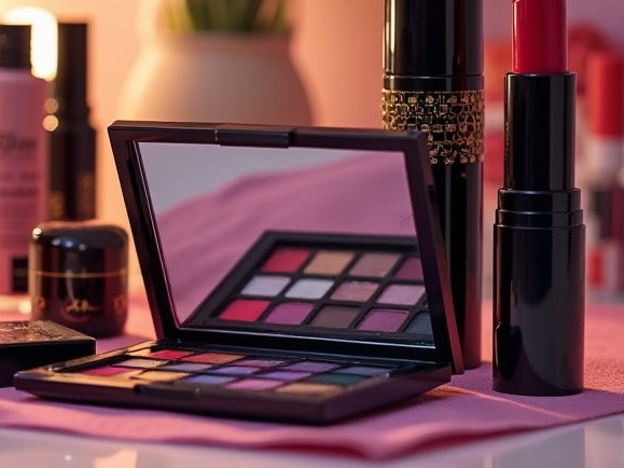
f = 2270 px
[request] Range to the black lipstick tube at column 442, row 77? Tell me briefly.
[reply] Roughly 59.3 cm.
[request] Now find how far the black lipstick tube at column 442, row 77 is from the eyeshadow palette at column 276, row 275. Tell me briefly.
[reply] Just about 7.1 cm.
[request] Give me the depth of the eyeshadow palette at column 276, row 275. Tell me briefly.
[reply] Estimated at 61.6 cm.
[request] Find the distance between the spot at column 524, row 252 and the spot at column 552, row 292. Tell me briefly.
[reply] About 1.2 cm apart.
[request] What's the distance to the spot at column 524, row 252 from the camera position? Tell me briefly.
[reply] 56.7 cm.
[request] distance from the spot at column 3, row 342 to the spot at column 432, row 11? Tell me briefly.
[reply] I'd say 14.1 cm.
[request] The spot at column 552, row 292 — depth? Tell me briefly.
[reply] About 56.7 cm.
